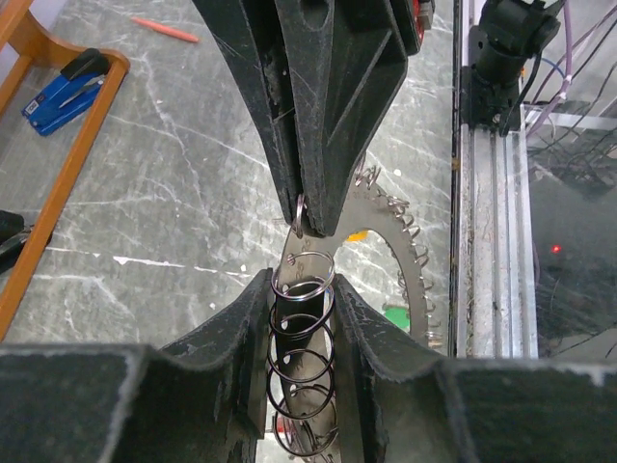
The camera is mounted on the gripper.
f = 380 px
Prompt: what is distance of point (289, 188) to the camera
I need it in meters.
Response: ~0.145 m

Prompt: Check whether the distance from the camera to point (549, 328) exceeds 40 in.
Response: no

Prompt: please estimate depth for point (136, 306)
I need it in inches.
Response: ~18.5 in

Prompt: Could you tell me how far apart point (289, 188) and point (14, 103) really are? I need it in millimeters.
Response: ~682 mm

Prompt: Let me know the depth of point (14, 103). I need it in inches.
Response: ~23.8 in

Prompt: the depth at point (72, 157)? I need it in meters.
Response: ~0.530 m

